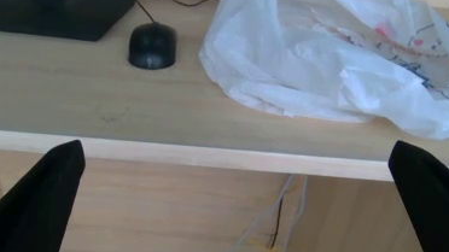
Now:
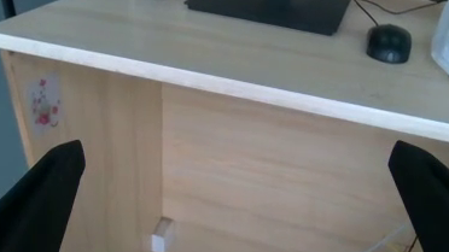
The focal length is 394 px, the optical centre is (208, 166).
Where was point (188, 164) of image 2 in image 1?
hidden
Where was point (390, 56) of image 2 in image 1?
[149, 61]
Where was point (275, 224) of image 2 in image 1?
[140, 235]
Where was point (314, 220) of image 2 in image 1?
[177, 224]
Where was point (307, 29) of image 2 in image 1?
[67, 36]
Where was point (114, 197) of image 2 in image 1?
out of view
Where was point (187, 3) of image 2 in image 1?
out of view
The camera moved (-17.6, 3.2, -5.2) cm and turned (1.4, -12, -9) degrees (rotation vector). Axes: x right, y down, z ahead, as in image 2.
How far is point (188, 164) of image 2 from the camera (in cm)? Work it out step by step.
Same point in image 1: hidden, so can't triangulate
Estimated depth ~ 105.3 cm
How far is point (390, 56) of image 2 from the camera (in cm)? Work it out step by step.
Same point in image 1: (149, 61)
Lens distortion: small
With the camera's turn undone = (149, 61) rotated by (-1.4, 12, 9) degrees = (248, 70)
Parallax in x = 248 - 390 = -142 px
Pixels from centre = 248 - 208 = 40 px
Depth = (focal length * move right - pixels from centre * move ahead) / parallax = (394 * (-17.6) - 40 * (-5.2)) / (-142) = (-6934.4 - (-208)) / (-142) = -6726.4 / (-142) = 47.4 cm
